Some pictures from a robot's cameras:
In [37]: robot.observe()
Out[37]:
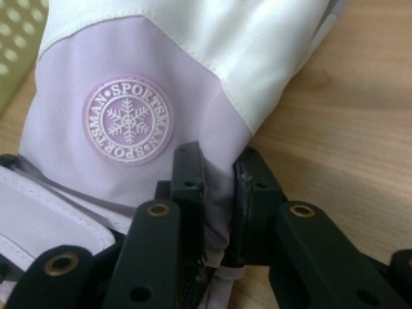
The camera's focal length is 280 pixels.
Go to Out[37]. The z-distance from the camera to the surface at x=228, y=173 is 9.2 centimetres.
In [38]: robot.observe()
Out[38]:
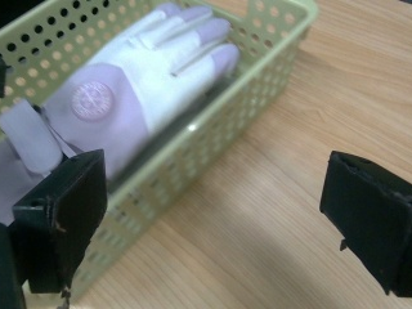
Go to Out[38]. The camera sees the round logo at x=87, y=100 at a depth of 19.3 centimetres.
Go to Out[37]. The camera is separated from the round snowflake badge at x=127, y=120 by 8.8 centimetres.
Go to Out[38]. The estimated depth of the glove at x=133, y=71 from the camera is 20.5 centimetres.
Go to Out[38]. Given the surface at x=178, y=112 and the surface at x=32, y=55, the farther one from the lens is the surface at x=32, y=55.
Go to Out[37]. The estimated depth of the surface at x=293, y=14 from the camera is 8.6 centimetres.
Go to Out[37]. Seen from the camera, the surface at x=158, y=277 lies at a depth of 5.0 centimetres.
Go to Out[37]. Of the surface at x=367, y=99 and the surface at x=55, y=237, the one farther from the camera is the surface at x=367, y=99.
